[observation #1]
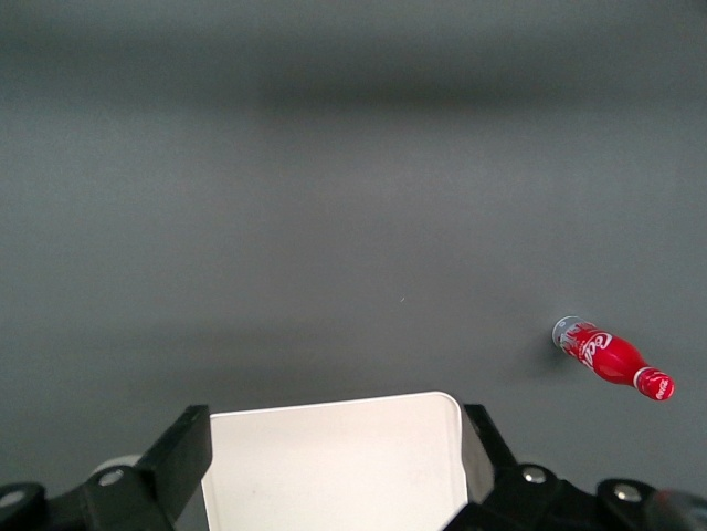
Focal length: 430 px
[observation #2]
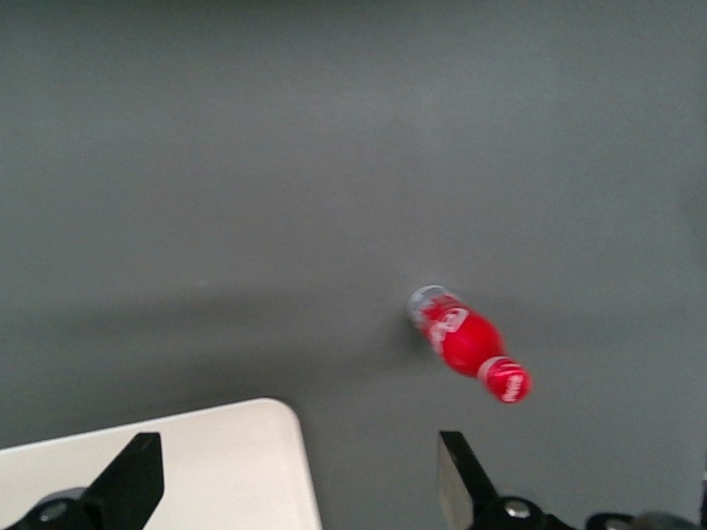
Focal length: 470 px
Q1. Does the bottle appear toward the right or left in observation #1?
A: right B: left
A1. A

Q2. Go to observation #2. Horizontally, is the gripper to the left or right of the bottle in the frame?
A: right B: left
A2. B

